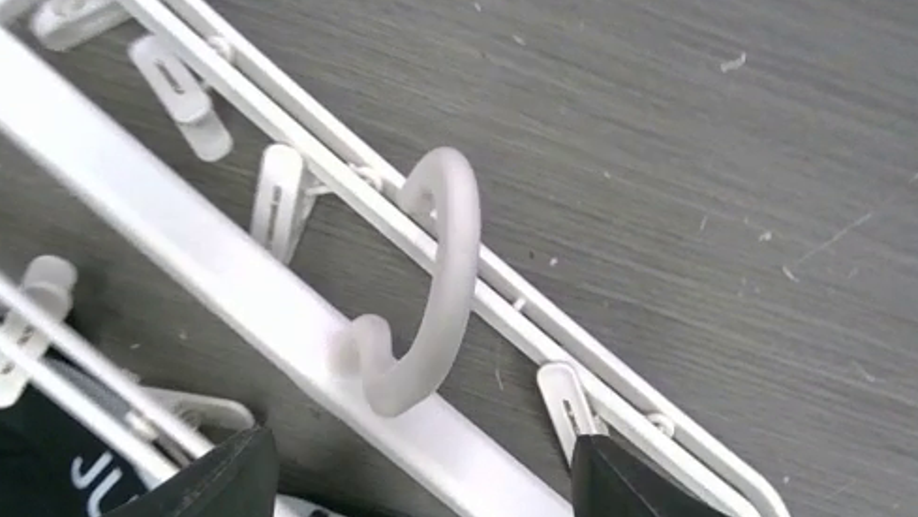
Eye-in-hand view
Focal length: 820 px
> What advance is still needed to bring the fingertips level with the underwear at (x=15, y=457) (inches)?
2.8
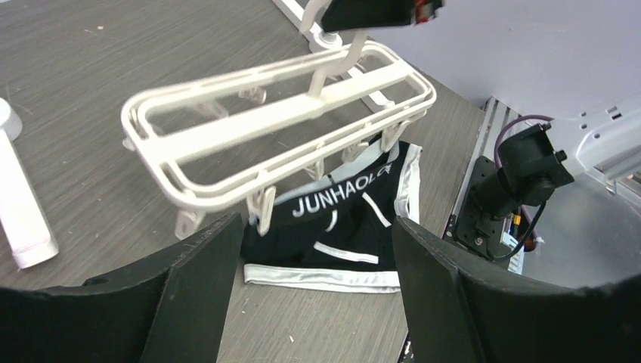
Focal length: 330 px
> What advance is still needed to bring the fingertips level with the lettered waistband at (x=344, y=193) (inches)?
6.6
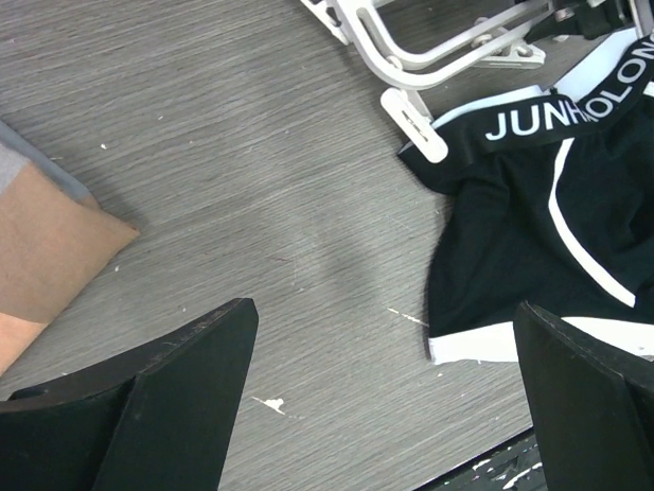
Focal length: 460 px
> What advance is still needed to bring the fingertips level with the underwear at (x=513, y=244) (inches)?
5.1
